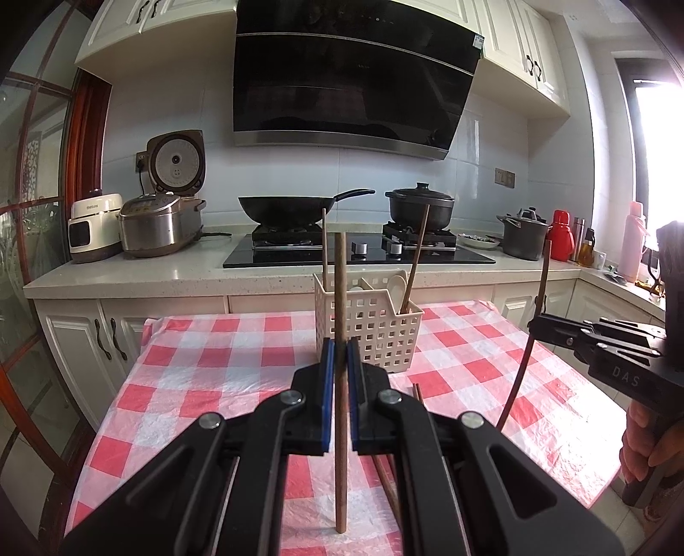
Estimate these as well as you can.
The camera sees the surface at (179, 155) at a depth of 792 mm.
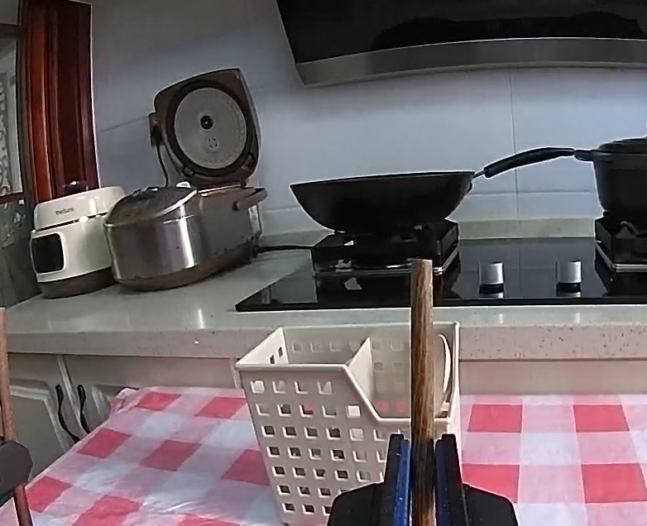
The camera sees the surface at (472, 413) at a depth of 522 mm.
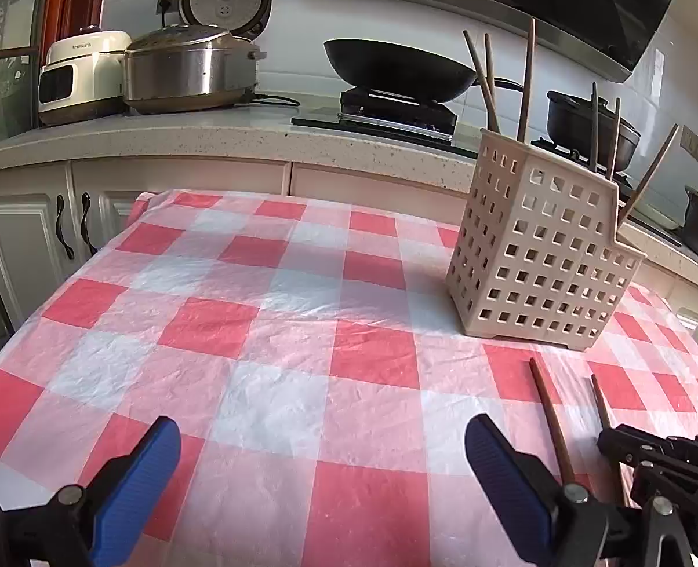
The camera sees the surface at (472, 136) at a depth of 873 mm.
